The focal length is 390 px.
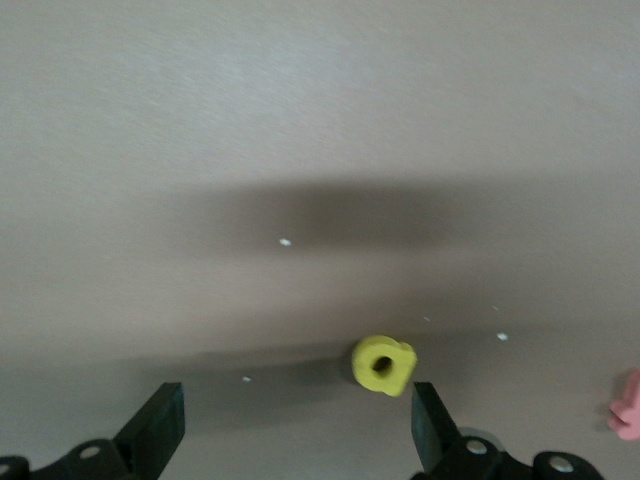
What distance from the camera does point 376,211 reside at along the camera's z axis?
16.4 cm

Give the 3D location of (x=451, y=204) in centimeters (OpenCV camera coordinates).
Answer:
(5.4, -1.7, 16.4)

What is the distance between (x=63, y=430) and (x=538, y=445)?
0.766 ft

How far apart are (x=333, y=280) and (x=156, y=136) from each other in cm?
9.4

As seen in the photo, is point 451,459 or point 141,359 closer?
point 451,459

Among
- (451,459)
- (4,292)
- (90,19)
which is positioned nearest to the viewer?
(451,459)

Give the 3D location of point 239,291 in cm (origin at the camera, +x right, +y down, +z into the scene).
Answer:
(-3.7, 2.1, 17.1)

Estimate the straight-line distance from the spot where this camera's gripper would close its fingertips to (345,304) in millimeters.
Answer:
42

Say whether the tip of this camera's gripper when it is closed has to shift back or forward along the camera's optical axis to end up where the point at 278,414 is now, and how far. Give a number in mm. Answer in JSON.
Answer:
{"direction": "forward", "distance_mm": 21}

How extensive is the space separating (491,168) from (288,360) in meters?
0.123

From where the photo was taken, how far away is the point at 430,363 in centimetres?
18.1

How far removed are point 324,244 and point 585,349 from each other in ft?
0.438

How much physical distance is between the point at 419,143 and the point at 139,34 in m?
0.117

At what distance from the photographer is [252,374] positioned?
0.180 metres

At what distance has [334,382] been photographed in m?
0.182

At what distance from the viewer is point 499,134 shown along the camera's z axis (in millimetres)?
158

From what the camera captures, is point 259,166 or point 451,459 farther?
point 259,166

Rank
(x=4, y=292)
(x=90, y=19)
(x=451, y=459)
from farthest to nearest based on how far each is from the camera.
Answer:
(x=4, y=292) → (x=90, y=19) → (x=451, y=459)

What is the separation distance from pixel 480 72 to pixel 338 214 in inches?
3.13

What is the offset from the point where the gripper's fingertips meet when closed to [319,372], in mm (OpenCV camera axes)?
(9, -2, 17)

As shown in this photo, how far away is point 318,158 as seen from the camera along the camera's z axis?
0.521 feet

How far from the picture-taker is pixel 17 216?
0.161 metres

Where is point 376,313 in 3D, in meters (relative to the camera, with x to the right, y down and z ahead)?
(0.024, 0.031, 0.175)

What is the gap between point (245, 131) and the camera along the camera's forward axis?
0.156 m

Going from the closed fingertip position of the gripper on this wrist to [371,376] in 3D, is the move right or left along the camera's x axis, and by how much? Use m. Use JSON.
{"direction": "right", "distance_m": 0.032}

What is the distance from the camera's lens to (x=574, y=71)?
153mm
